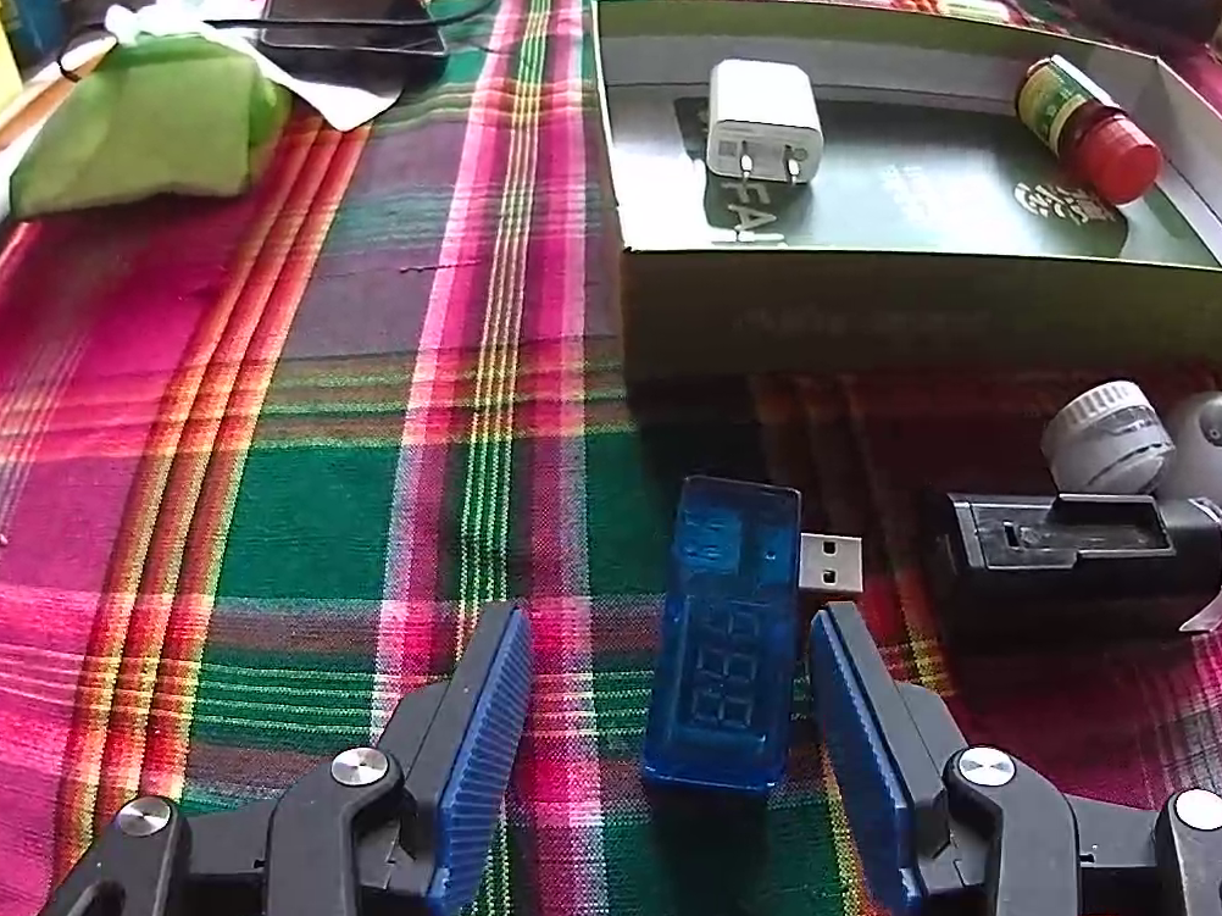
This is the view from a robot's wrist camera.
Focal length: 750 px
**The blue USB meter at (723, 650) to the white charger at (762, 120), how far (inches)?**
Somewhere around 6.0 inches.

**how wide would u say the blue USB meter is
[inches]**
0.9 inches, roughly.

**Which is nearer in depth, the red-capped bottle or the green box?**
The closer one is the green box.

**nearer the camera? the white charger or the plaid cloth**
The plaid cloth, I think.

